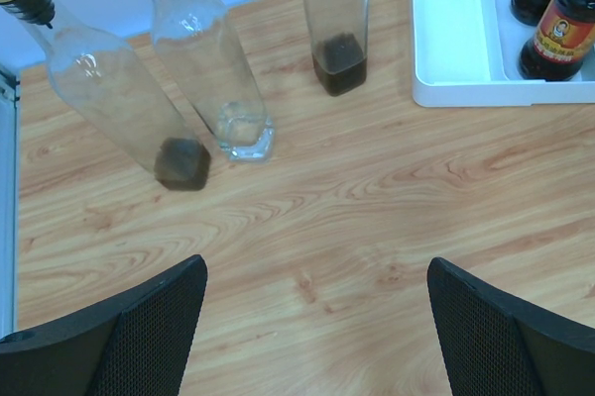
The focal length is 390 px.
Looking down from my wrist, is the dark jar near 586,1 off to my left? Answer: No.
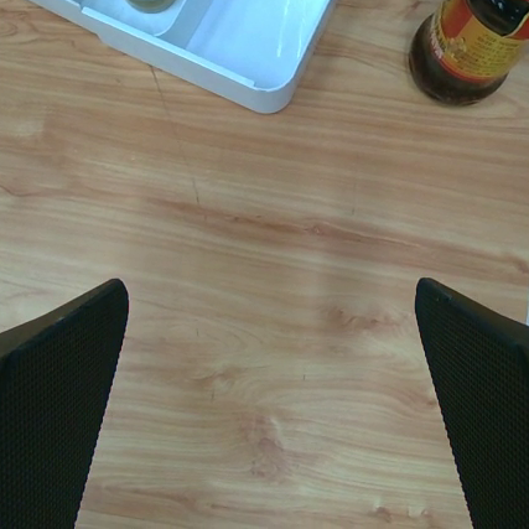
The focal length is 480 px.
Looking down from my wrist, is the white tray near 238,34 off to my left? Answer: Yes.
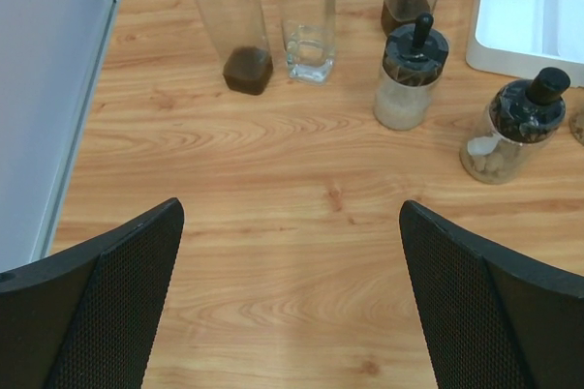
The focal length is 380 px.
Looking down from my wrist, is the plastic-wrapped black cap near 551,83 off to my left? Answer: No.
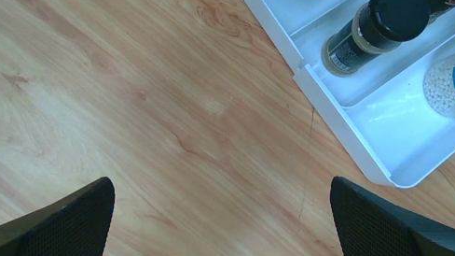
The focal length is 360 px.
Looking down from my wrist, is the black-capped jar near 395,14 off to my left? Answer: No.
